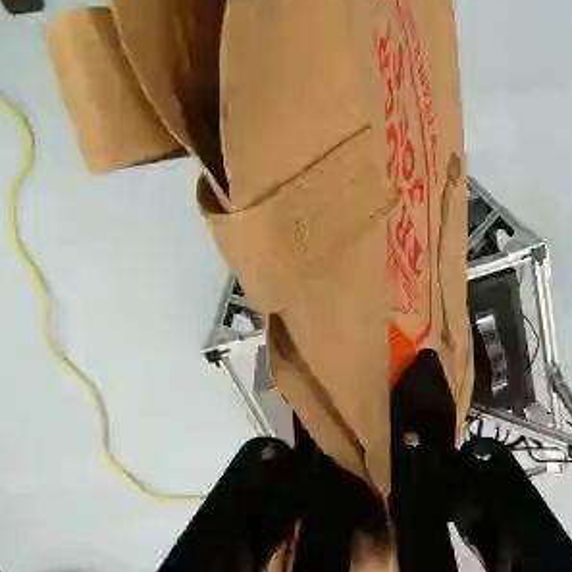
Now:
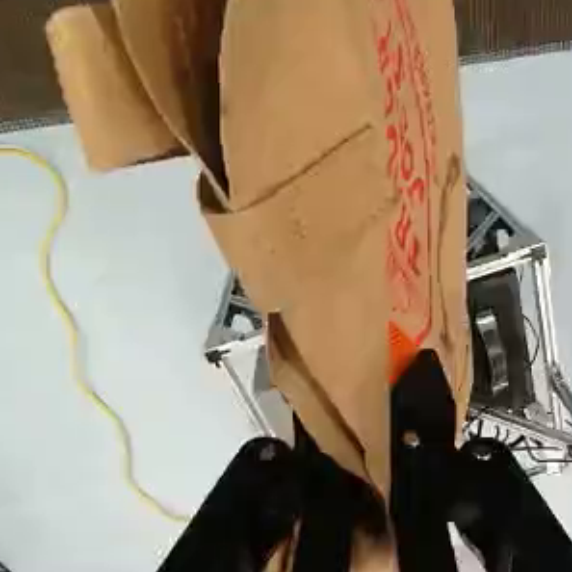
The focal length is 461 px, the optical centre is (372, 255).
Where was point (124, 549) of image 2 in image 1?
[101, 529]
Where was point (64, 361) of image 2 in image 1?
[34, 324]
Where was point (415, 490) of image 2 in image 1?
on the gripper
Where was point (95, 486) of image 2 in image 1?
[70, 460]
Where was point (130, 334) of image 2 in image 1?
[103, 295]
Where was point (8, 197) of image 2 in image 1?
out of view
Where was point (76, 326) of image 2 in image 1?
[46, 286]
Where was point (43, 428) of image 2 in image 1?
[14, 397]
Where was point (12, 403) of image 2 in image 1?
out of view
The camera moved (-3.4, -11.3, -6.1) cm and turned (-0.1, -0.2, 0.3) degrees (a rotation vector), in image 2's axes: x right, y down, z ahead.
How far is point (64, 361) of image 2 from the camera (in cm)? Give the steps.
Same point in image 1: (34, 324)
Lens distortion: small
Corrected for the turn = (34, 324) rotated by (0.1, 0.2, -0.3) degrees = (37, 325)
Shift in y = 325 - 361 = -36 px
Pixels from centre = 325 - 255 = 70 px
Depth = (focal length * move down - pixels from centre * move ahead) / shift = (461 * (-11.3) - 70 * (-6.1)) / (-36) = (-5209.3 - (-427)) / (-36) = -4782.3 / (-36) = 132.8 cm
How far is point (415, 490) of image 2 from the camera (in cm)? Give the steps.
Same point in image 1: it moves with the camera, so can't triangulate
Depth by eye ≈ 11.3 cm
